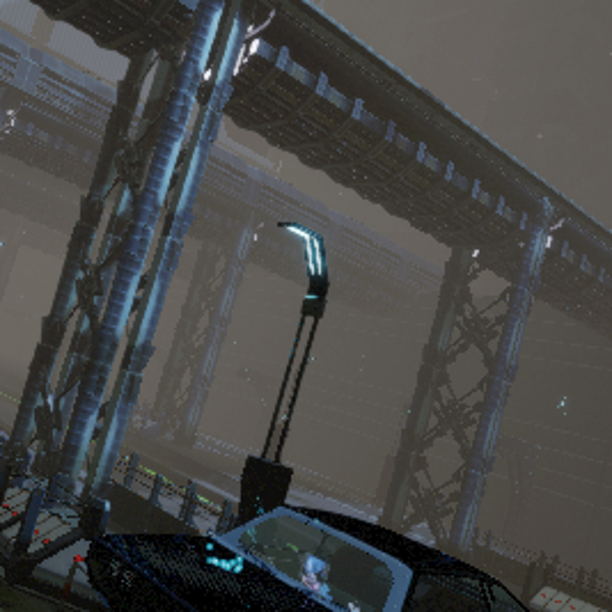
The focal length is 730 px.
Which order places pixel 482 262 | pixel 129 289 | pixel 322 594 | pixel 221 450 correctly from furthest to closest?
pixel 221 450 > pixel 482 262 > pixel 129 289 > pixel 322 594

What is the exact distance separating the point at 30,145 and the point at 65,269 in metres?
14.0

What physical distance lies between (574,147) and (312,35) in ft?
142

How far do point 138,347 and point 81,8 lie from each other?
7.25 metres

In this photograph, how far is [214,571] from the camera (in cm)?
587

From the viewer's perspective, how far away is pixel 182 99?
15246 millimetres

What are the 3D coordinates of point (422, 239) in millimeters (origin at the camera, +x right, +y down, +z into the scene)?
(9315, -5735, 65188)

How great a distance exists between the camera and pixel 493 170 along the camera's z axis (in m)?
22.8

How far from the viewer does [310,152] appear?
20.6 metres

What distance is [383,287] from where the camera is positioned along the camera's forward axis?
4319 cm

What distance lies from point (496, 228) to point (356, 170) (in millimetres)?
5547

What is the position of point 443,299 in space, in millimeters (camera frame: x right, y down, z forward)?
(4476, -262, 26548)

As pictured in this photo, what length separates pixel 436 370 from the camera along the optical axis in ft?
87.0

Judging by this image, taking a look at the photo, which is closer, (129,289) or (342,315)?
(129,289)

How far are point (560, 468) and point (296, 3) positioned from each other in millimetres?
26520

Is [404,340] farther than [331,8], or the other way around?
[331,8]

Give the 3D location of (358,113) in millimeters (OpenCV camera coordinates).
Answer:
(1154, -4852, 18880)

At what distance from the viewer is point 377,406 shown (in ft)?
144

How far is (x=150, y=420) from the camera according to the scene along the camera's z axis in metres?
35.2

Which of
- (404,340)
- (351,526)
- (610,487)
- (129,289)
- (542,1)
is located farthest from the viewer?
(542,1)

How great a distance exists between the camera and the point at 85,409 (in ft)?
47.3

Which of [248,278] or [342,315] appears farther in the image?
[248,278]

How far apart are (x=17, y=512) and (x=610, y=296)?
78.7 feet
